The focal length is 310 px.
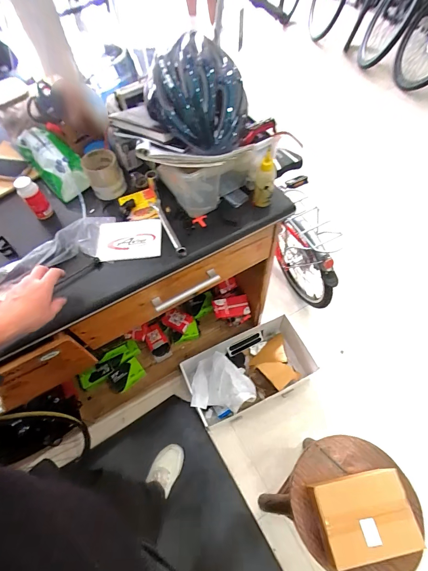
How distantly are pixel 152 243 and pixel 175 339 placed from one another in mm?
762

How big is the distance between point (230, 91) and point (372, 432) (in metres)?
1.549

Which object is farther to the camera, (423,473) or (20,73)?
(20,73)

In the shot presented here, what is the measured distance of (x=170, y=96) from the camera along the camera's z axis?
58.7 centimetres

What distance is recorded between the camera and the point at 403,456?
1.422 metres

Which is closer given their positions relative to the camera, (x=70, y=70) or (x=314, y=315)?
(x=70, y=70)

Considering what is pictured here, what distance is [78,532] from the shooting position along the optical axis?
0.843 feet

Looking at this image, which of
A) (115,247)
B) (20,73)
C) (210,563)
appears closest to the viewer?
(115,247)

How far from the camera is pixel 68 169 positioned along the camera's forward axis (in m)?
0.739

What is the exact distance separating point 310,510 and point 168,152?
95.6cm

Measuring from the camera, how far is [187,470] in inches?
50.56

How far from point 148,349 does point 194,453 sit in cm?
48.0

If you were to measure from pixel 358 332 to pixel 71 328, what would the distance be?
134.7cm

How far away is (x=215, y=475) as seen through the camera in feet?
4.174

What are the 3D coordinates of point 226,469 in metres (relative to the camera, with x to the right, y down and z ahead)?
(0.052, 0.759, 1.281)

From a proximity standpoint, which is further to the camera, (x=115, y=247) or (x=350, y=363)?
(x=350, y=363)

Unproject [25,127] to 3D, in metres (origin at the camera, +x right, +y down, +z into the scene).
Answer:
(-0.491, -0.411, 0.811)

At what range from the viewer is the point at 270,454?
1.285 m

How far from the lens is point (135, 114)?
643 millimetres

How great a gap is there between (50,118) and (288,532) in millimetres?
1531

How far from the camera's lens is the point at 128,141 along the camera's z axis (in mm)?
745

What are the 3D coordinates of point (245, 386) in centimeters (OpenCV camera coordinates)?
(12.2, 39.0, 119.9)

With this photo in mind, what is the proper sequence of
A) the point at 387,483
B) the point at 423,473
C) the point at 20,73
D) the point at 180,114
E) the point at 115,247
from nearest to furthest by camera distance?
1. the point at 180,114
2. the point at 115,247
3. the point at 387,483
4. the point at 423,473
5. the point at 20,73
